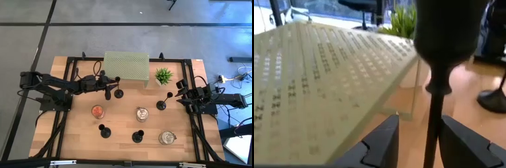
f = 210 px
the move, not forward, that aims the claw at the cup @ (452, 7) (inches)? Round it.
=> 0 inches to the right, 2 inches up
